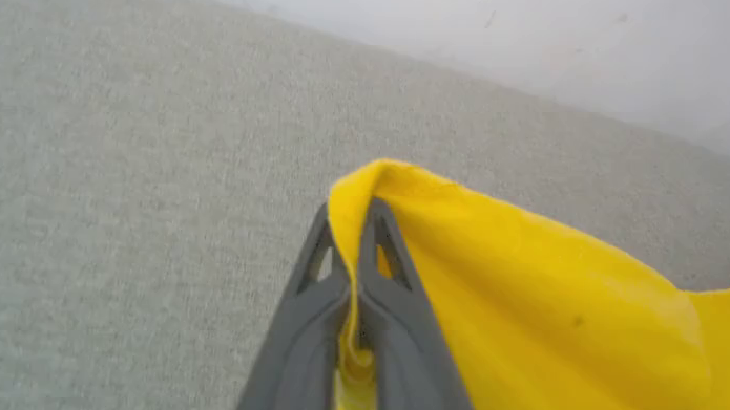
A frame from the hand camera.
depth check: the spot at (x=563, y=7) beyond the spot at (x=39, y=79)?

yes

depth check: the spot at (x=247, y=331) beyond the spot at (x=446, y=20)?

no

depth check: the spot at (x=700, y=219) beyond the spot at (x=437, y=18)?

no

